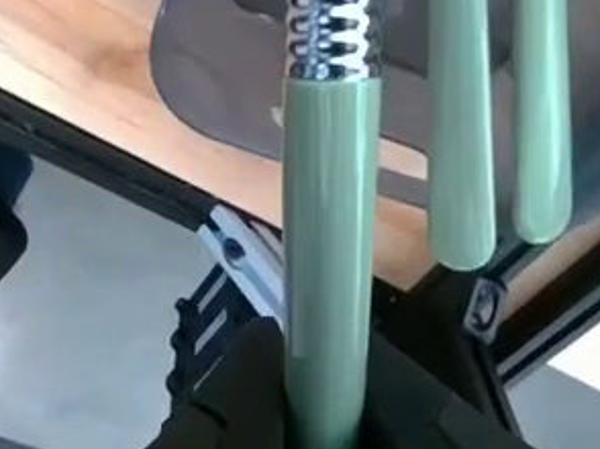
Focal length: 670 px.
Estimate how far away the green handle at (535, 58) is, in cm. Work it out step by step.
Physical size ≈ 1.5 cm
Endpoints: (515, 58), (568, 58)
Size in the image = 568 - 515 = 53 px
Distance = focal length * physical size / size in the image = 670 * 1.5 / 53 = 19.0 cm
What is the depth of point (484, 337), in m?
0.287
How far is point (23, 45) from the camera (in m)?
0.248
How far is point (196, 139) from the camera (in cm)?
27.4
